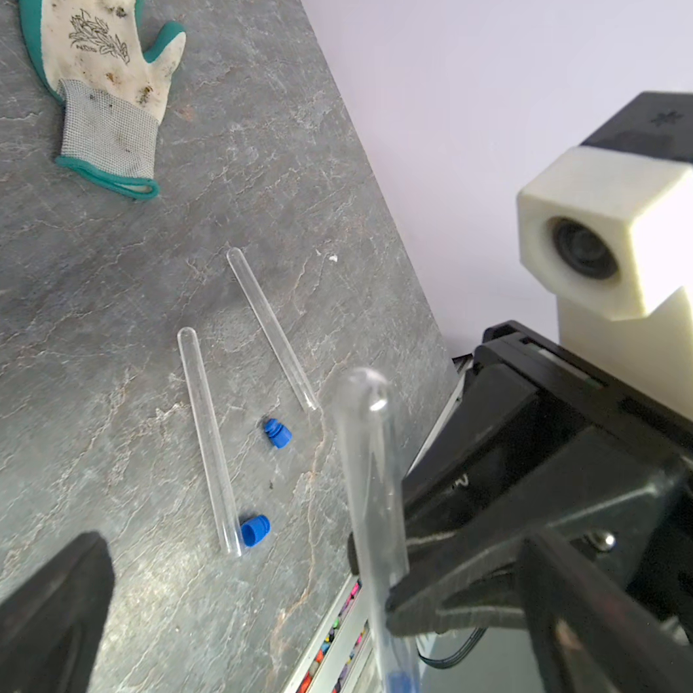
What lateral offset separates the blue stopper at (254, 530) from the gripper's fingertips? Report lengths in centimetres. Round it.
left by 3
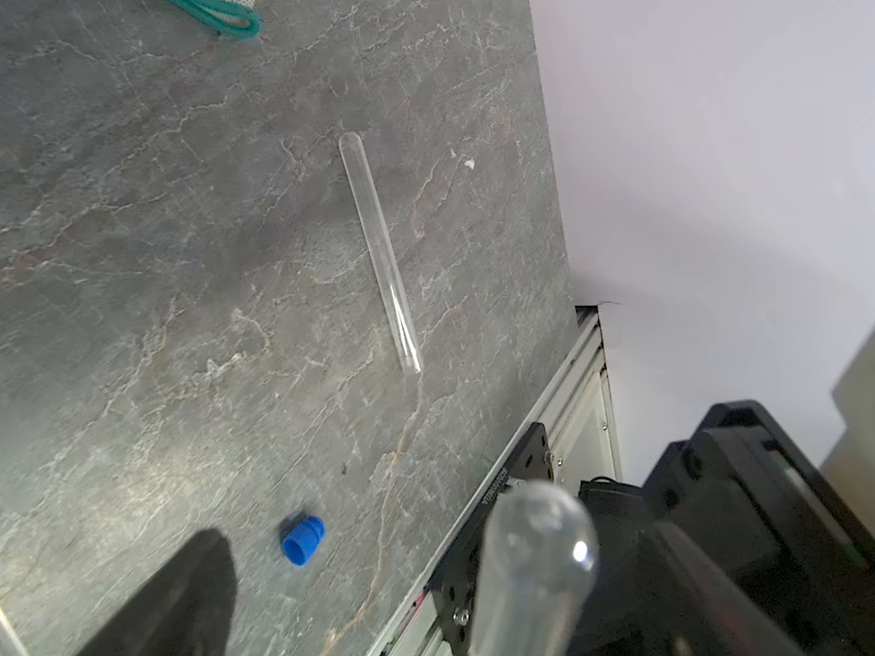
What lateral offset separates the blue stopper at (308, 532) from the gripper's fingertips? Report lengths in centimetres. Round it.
left by 6
